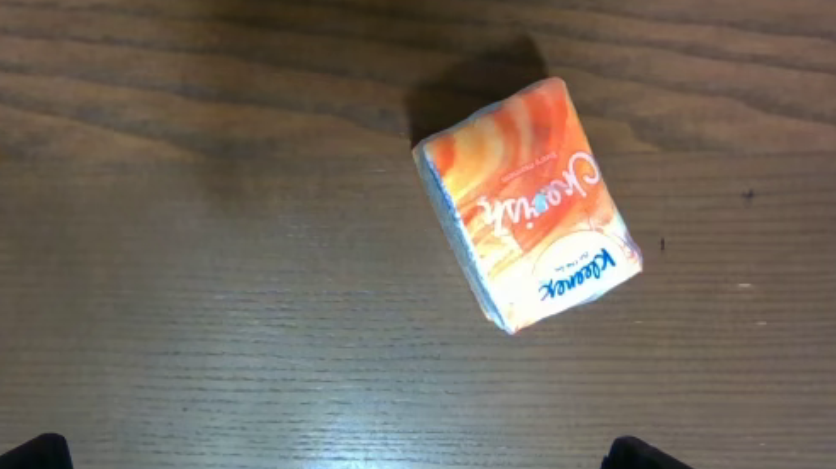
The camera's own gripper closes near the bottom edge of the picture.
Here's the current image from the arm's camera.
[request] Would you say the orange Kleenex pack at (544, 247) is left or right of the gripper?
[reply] right
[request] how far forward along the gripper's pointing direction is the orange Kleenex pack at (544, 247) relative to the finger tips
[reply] 97 millimetres from the fingertips.
